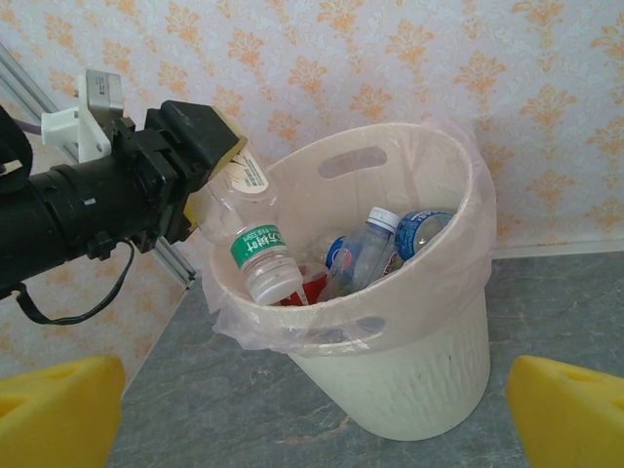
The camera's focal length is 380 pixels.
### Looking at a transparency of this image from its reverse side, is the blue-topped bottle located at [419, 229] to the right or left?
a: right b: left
b

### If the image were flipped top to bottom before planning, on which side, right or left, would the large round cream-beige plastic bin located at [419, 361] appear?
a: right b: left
a

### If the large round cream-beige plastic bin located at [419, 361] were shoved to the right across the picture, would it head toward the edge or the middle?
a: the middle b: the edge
b

